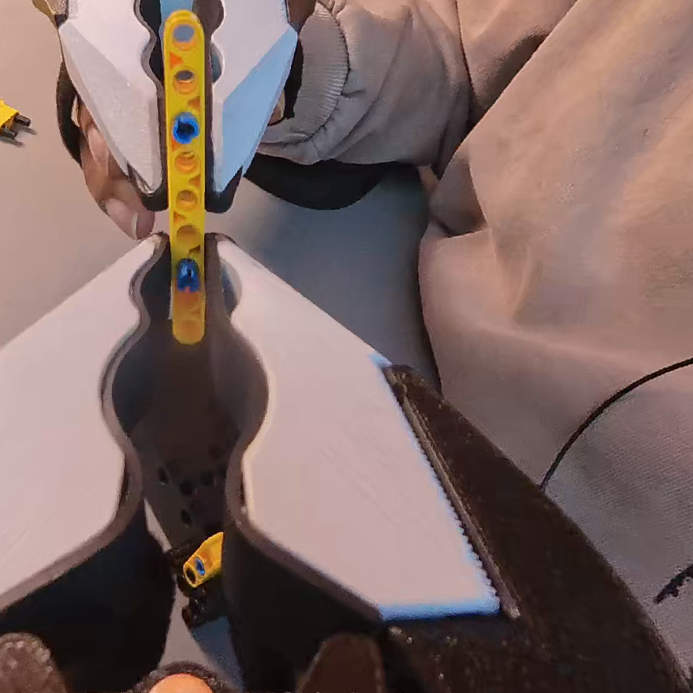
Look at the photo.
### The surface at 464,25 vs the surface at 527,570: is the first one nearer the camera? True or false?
false

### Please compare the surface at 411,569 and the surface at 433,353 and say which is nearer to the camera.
surface at 411,569

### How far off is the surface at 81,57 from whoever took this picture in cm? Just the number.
14.9

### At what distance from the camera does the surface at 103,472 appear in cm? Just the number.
7.5

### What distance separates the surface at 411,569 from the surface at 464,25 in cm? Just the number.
37.7

